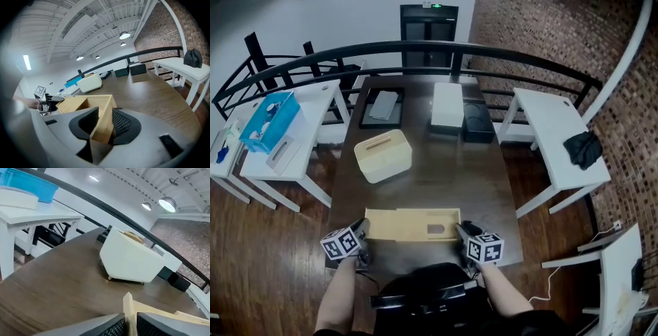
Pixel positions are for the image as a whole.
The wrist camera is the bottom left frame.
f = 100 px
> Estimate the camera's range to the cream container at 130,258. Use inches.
Around 10.2 inches.
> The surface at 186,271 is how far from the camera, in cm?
Around 200.4 centimeters.
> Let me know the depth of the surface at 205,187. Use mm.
Roughly 1520 millimeters from the viewpoint.
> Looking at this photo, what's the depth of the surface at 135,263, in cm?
Looks like 27.1 centimeters.
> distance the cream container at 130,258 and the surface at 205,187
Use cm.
I'd say 334.1 centimeters.
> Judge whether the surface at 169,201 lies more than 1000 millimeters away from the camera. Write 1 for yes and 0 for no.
1
